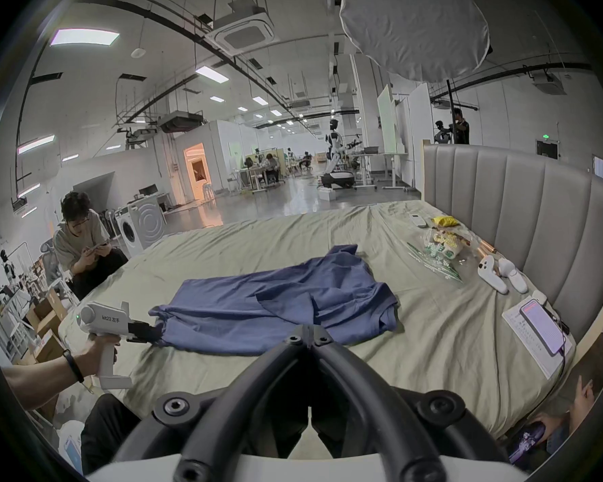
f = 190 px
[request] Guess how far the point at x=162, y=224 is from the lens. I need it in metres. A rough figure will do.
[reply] Approx. 2.54 m.
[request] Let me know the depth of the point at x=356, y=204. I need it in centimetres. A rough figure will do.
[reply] Approx. 282 cm.
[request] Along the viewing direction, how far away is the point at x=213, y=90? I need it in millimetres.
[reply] Approx. 5762 mm.
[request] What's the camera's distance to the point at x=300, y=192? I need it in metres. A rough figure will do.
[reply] Approx. 4.38 m.
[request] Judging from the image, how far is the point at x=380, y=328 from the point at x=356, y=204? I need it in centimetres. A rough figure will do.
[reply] Approx. 267 cm.
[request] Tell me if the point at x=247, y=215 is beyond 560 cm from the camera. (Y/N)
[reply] N.
